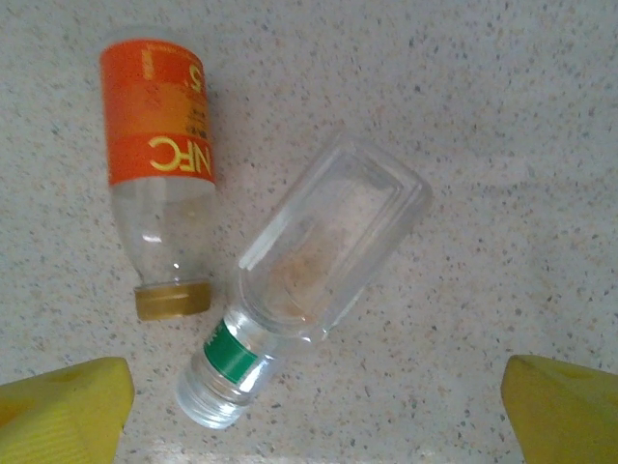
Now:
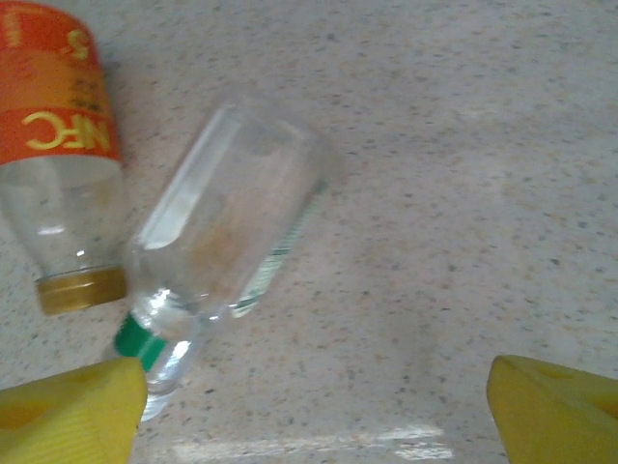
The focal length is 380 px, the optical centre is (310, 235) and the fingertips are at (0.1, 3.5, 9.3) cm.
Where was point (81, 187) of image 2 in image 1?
[184, 205]
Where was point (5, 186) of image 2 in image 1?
[122, 199]
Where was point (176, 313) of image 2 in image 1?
[268, 330]
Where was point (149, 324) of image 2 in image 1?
[243, 338]
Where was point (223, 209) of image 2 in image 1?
[322, 238]
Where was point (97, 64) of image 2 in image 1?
[205, 95]
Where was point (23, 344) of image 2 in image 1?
[102, 343]
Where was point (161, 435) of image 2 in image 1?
[225, 443]
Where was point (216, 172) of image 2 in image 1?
[322, 206]
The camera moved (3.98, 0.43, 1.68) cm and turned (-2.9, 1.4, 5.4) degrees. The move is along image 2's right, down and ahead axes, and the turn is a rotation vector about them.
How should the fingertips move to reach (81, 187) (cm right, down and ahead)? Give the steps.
Match in image 1: (184, 205)
Lens distortion: small
With the camera's turn undone = (184, 205) rotated by (2.9, -1.4, -5.4) degrees = (170, 198)
Disparity in x = 170 − 81 = 89 px
Pixels from centre = 170 − 310 = -140 px
Depth = (focal length × move right − pixels from centre × move ahead) / disparity = (380 × 3.98 − (-140) × 1.68) / 89 = (1512.4 − (-235.2)) / 89 = 1747.6 / 89 = 19.6 cm
Right of the camera = (x − centre x) × depth / focal length = (81 − 310) × 19.6 / 380 = -11.8 cm
Down from the camera = (y − centre y) × depth / focal length = (187 − 235) × 19.6 / 380 = -2.5 cm
From the fingertips = (right, down, depth) − fingertips = (-11.8, -2.5, 19.6) − (0.1, 3.5, 9.3) = (-11.9, -6.0, 10.3) cm
Between the fingers? no
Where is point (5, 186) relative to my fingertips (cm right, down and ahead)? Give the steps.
Match in image 1: (122, 199)
Lens distortion: small
With the camera's turn undone = (122, 199) rotated by (2.9, -1.4, -5.4) degrees = (106, 198)
Disparity in x = 106 − 5 = 101 px
Pixels from centre = 106 − 310 = -204 px
Depth = (focal length × move right − pixels from centre × move ahead) / disparity = (380 × 3.98 − (-204) × 1.68) / 101 = (1512.4 − (-342.72)) / 101 = 1855.12 / 101 = 18.4 cm
Right of the camera ≈ -15.0 cm
Down from the camera ≈ -2.4 cm
From the fingertips = (right, down, depth) − fingertips = (-15.0, -2.4, 18.4) − (0.1, 3.5, 9.3) = (-15.1, -5.9, 9.1) cm
Between the fingers? no
